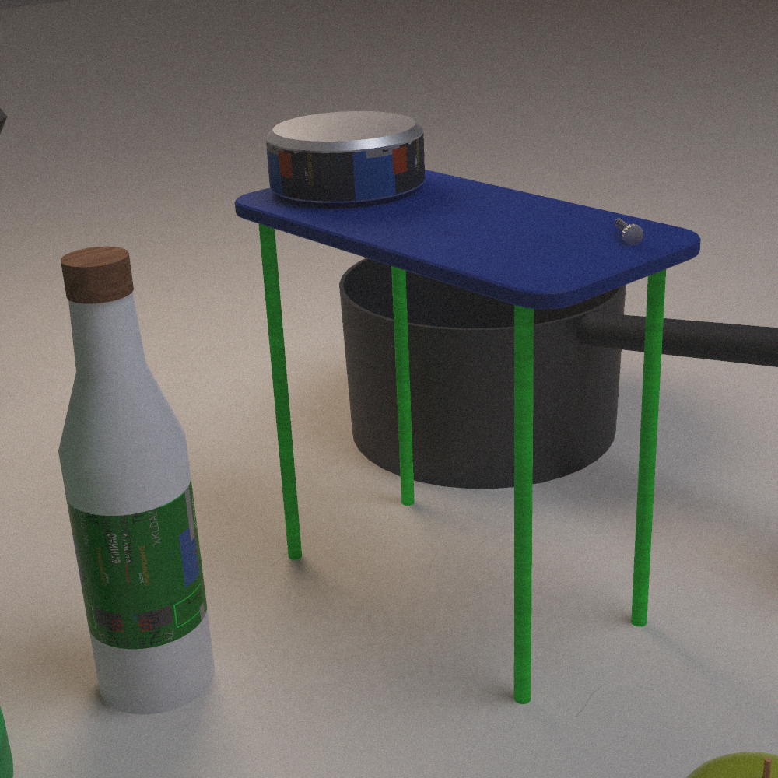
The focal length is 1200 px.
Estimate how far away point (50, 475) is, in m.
0.84
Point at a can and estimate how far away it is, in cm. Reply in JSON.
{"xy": [345, 159], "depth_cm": 61.1}
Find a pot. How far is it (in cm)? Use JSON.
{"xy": [481, 375], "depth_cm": 76.5}
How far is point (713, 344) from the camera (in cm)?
68.9
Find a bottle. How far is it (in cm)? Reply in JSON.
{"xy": [130, 502], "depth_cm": 55.4}
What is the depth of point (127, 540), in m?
0.56
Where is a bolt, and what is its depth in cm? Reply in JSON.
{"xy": [629, 232], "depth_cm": 54.4}
